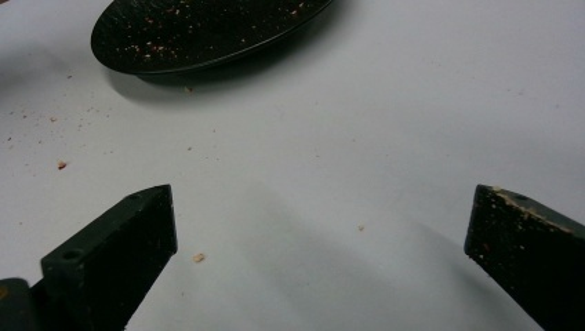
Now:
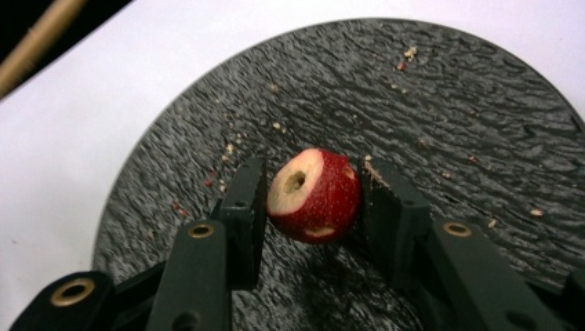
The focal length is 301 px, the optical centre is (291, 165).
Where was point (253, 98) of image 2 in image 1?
out of view
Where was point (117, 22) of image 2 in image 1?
out of view
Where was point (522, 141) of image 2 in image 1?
out of view
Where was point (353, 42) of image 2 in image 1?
out of view
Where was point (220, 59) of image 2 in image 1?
out of view
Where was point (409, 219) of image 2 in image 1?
on the gripper
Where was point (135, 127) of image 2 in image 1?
out of view
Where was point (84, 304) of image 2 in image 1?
on the gripper
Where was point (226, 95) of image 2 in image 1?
out of view
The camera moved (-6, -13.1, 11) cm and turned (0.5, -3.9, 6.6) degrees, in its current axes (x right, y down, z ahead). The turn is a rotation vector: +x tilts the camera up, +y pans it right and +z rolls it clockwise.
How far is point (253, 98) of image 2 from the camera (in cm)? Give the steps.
Same point in image 1: out of view, so can't triangulate
Depth by eye: about 18.2 cm
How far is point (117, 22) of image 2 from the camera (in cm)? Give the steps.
Same point in image 1: out of view, so can't triangulate
Depth by eye: about 40.6 cm
